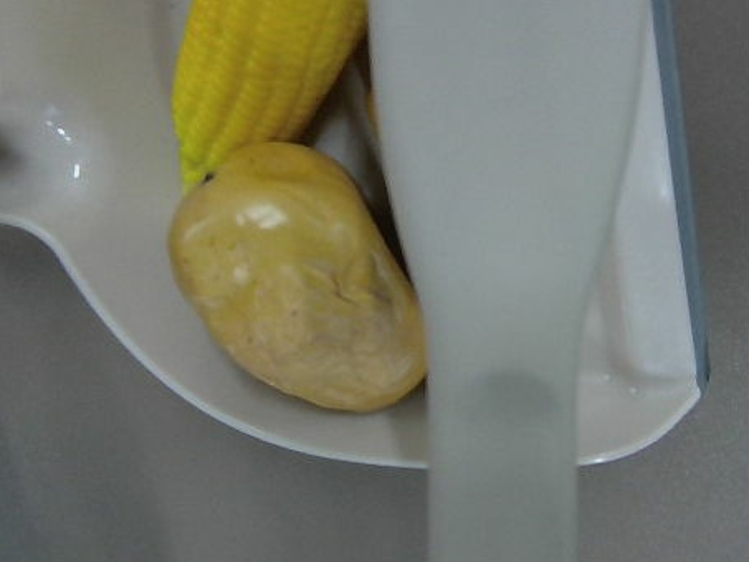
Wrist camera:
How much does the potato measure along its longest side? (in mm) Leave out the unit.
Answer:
81
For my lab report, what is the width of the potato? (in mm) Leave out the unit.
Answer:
54
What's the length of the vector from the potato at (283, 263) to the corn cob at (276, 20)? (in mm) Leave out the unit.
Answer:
62
